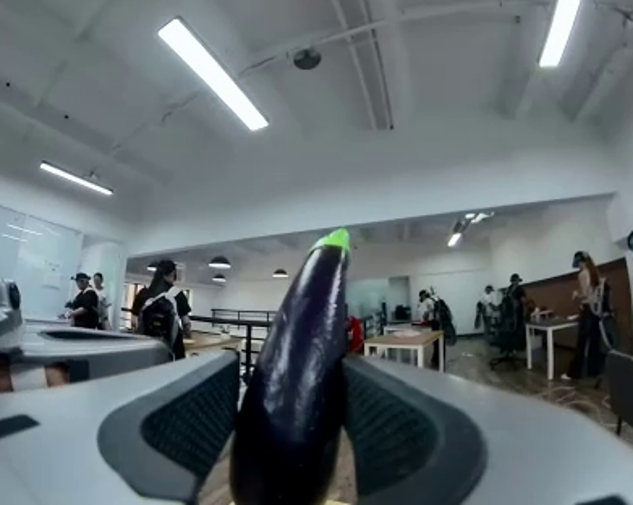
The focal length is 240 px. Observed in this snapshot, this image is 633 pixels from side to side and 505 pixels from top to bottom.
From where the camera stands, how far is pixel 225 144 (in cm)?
359.1

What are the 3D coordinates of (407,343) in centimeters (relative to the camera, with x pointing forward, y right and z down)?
(293.0, 114.2, 114.9)

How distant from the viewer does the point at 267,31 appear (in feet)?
5.993

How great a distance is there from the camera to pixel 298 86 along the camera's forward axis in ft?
8.299

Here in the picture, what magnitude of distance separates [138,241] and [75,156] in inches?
85.37

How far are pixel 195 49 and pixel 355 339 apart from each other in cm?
341.9

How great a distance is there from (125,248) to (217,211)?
2.680 meters

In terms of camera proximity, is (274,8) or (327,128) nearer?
(274,8)

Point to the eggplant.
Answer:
[293,386]

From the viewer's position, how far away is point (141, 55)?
1843mm

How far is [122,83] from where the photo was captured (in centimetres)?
212.6

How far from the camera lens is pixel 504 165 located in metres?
2.454

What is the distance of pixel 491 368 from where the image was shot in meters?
3.700

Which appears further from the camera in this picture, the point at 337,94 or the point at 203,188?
the point at 203,188

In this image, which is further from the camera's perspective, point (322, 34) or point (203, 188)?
point (203, 188)

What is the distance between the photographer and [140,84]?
2.221 metres

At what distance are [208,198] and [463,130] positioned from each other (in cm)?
401.2

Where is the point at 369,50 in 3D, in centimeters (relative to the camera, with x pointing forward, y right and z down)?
(202.0, 59.0, -204.0)
